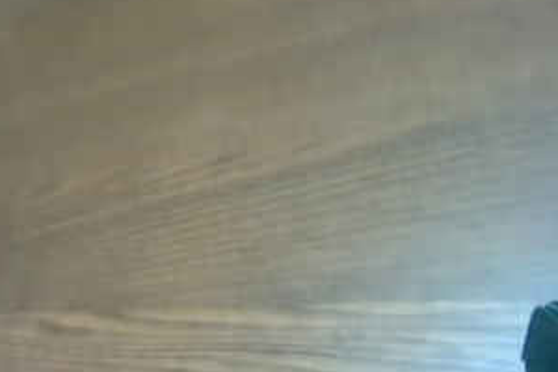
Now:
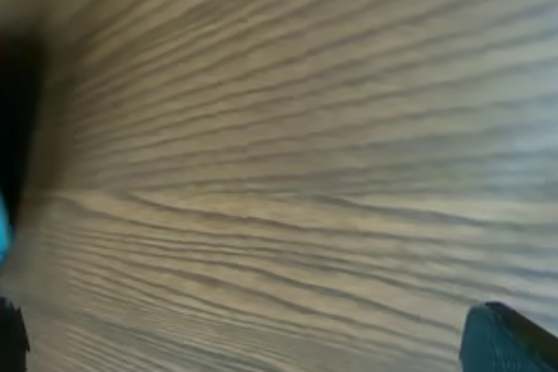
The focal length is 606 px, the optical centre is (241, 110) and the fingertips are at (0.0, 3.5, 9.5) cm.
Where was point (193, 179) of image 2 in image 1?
[177, 299]
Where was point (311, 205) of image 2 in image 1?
[283, 312]
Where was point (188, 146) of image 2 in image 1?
[177, 276]
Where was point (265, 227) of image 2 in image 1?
[237, 328]
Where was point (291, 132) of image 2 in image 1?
[270, 267]
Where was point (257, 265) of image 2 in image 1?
[227, 355]
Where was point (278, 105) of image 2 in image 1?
[261, 250]
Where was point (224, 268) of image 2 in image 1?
[195, 360]
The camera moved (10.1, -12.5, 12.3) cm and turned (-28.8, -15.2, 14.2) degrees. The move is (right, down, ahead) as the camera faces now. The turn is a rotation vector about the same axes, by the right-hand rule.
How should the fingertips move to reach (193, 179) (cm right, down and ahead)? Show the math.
Same point in image 1: (177, 299)
Lens distortion: small
With the camera's turn undone = (177, 299) rotated by (28.8, 15.2, -14.2) degrees = (350, -22)
Disparity in y = -22 - 179 = -201 px
Pixels from centre = -22 - 110 = -132 px
Depth = (focal length * move down - pixels from centre * move ahead) / disparity = (606 * (-12.5) - (-132) * 12.3) / (-201) = (-7575 - (-1623.6)) / (-201) = -5951.4 / (-201) = 29.6 cm
Right of the camera = (x - centre x) * depth / focal length = (193 - 241) * 29.6 / 606 = -2.3 cm
Down from the camera = (y - centre y) * depth / focal length = (179 - 110) * 29.6 / 606 = 3.4 cm
From the fingertips = (right, down, depth) - fingertips = (-2.3, 3.4, 29.6) - (0.0, 3.5, 9.5) = (-2.3, -0.1, 20.1) cm
Would the fingertips close on that exact spot? no
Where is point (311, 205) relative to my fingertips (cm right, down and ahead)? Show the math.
Same point in image 1: (283, 312)
Lens distortion: small
With the camera's turn undone = (283, 312) rotated by (28.8, 15.2, -14.2) degrees = (461, -35)
Disparity in y = -35 - 205 = -240 px
Pixels from centre = -35 - 110 = -145 px
Depth = (focal length * move down - pixels from centre * move ahead) / disparity = (606 * (-12.5) - (-145) * 12.3) / (-240) = (-7575 - (-1783.5)) / (-240) = -5791.5 / (-240) = 24.1 cm
Right of the camera = (x - centre x) * depth / focal length = (311 - 241) * 24.1 / 606 = 2.8 cm
Down from the camera = (y - centre y) * depth / focal length = (205 - 110) * 24.1 / 606 = 3.8 cm
From the fingertips = (right, down, depth) - fingertips = (2.8, 3.8, 24.1) - (0.0, 3.5, 9.5) = (2.8, 0.3, 14.6) cm
Would the fingertips close on that exact spot? no
